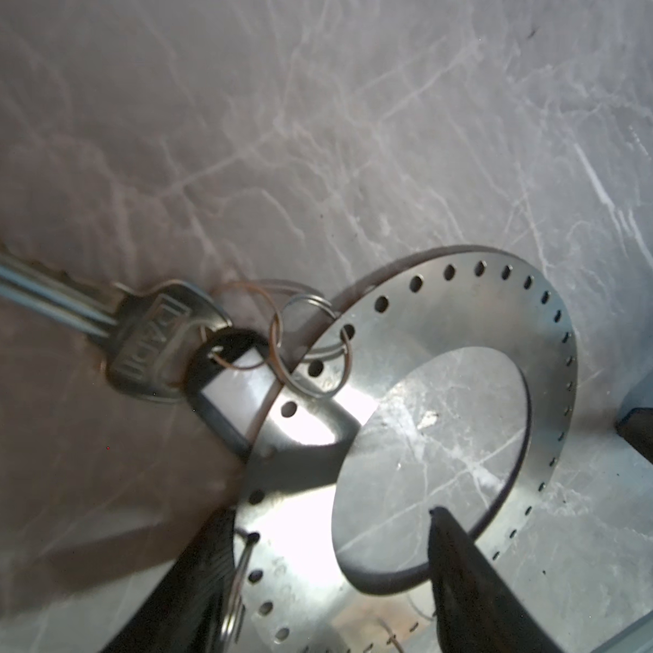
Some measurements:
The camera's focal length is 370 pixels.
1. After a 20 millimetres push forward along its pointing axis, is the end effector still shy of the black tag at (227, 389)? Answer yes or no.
No.
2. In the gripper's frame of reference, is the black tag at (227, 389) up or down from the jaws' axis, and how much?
35 millimetres up.
